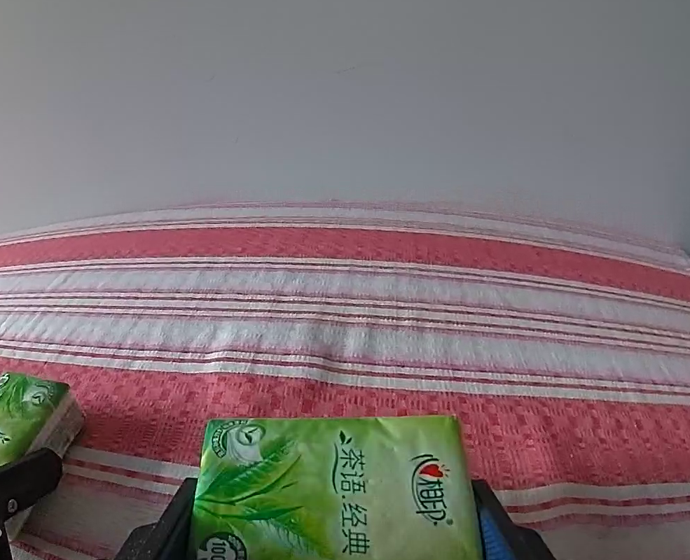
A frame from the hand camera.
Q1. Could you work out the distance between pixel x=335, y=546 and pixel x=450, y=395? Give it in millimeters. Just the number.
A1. 117

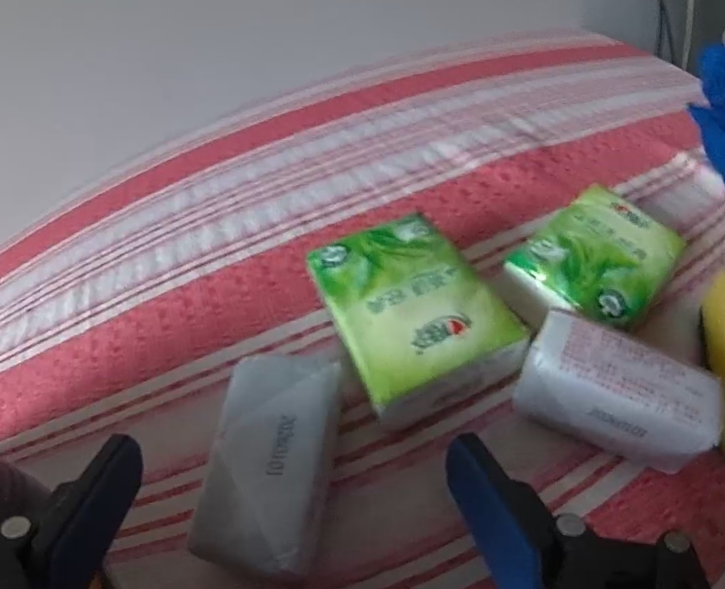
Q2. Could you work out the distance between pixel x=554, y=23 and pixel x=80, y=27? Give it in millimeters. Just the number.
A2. 548

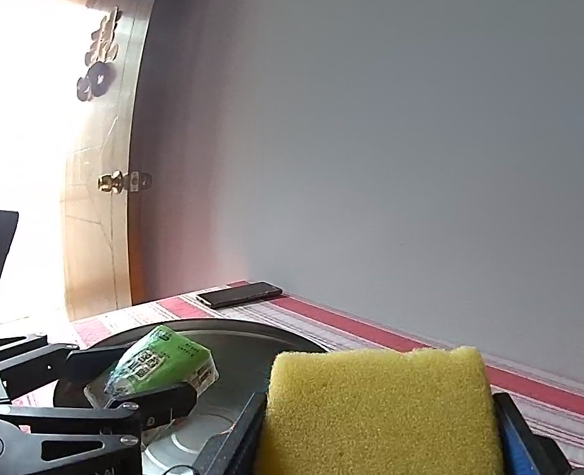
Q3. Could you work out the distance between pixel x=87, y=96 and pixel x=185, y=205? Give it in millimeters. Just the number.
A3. 668

